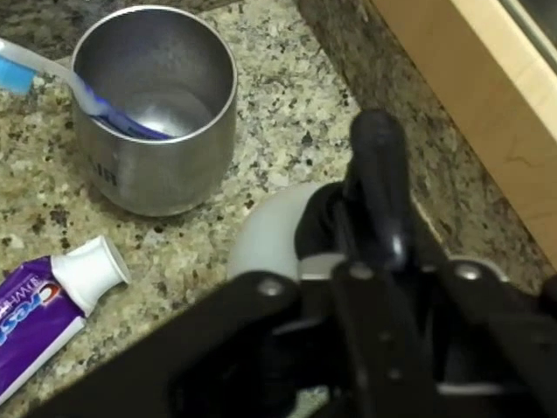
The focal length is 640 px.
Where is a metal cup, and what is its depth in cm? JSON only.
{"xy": [154, 60], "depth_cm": 35.0}
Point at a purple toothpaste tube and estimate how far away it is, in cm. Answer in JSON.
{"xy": [30, 318], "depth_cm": 32.8}
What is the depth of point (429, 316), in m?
0.13
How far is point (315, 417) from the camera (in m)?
0.09
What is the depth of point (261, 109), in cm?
43.1
